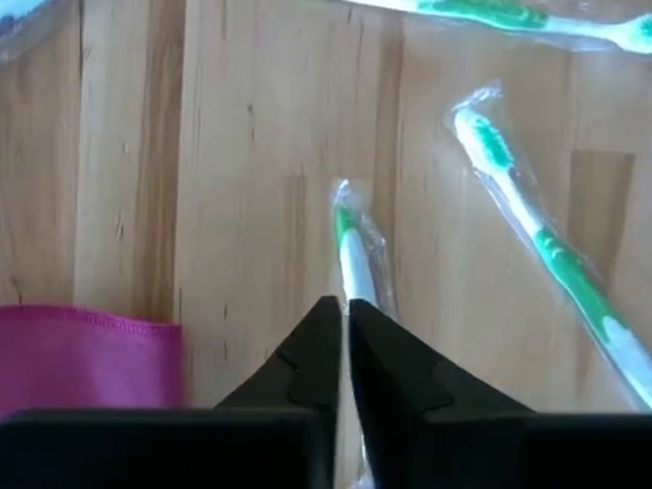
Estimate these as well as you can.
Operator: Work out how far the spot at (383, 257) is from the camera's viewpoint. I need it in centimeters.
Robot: I'd estimate 20.6 centimeters.
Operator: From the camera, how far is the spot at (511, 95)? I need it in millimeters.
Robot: About 212 millimeters from the camera.
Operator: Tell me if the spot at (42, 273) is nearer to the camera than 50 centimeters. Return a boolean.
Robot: true
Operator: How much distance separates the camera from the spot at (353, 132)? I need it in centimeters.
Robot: Looks like 20.4 centimeters.
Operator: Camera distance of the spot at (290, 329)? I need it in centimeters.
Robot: It's 20.2 centimeters away.
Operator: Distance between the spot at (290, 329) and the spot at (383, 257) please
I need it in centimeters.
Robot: About 5.5 centimeters apart.
